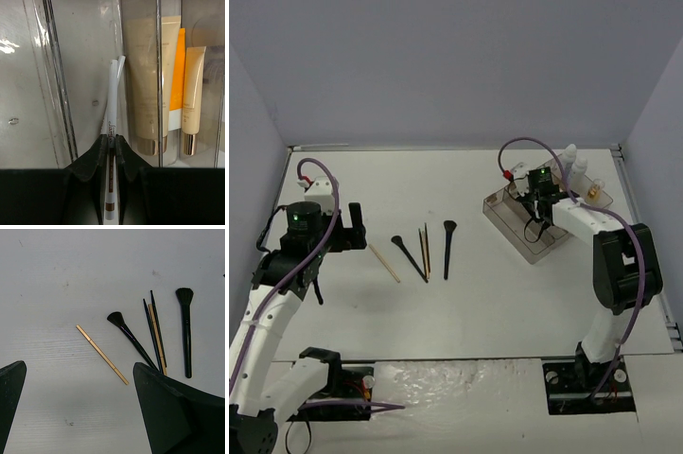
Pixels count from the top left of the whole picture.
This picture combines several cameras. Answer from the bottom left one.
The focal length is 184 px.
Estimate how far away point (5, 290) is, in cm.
36.8
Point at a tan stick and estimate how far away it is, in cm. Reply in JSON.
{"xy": [102, 354], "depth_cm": 35.9}
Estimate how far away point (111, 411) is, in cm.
34.7
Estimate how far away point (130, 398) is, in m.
0.35
